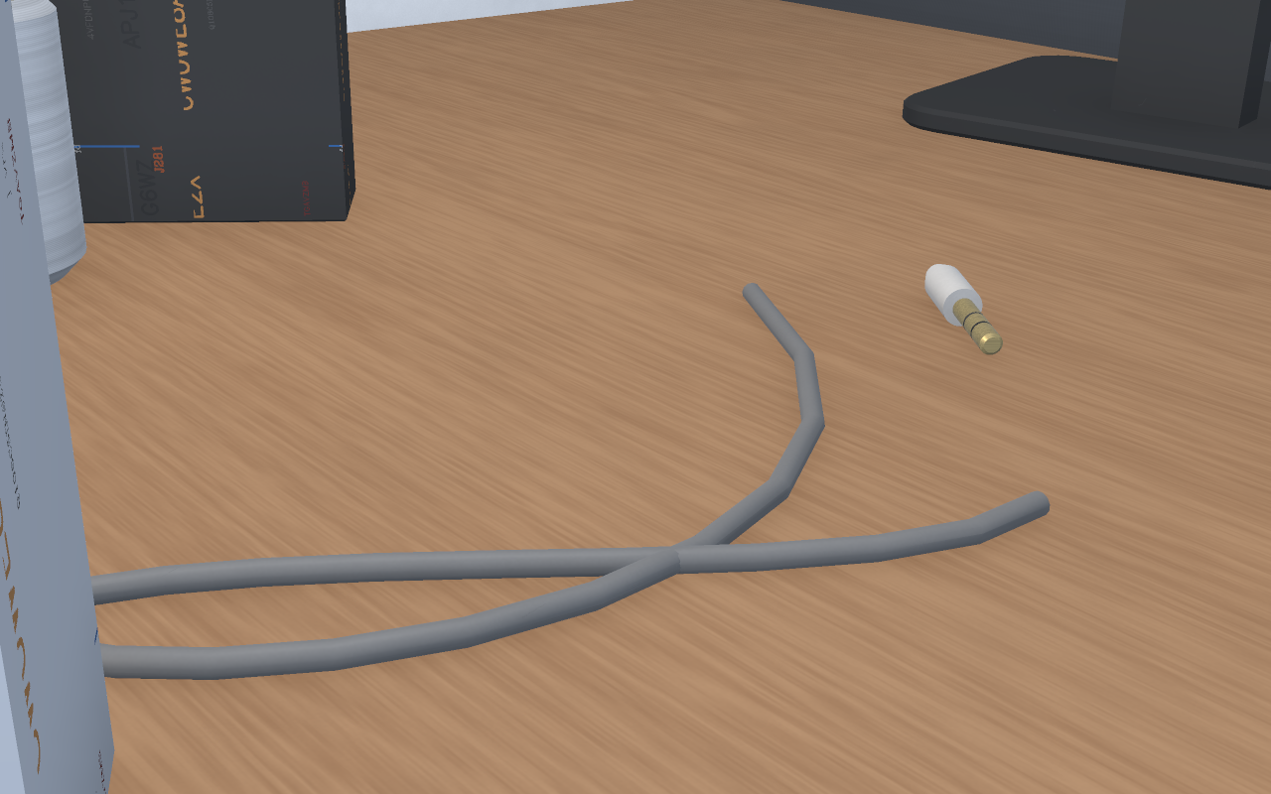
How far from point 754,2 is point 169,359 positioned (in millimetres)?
677

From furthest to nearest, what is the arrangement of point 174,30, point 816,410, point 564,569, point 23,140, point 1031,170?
point 1031,170 → point 174,30 → point 816,410 → point 564,569 → point 23,140

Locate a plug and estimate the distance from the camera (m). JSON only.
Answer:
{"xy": [961, 306], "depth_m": 0.430}

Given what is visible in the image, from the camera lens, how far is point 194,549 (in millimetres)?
309

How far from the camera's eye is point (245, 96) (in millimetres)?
504

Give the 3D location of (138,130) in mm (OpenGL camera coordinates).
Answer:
(-164, 88, -505)

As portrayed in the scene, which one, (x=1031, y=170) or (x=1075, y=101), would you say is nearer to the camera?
(x=1031, y=170)

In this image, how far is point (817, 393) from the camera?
37.7 centimetres

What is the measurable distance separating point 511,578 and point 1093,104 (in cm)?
46.8

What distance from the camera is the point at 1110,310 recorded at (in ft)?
1.49

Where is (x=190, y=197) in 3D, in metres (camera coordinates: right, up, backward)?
(-0.150, 0.067, -0.515)

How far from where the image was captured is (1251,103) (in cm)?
64.2

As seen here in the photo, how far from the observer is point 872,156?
0.62m

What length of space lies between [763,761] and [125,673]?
110 mm

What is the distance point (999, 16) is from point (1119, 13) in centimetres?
7.8

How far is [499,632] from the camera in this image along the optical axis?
277 millimetres

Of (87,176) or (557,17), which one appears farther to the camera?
(557,17)

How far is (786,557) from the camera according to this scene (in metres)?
0.30
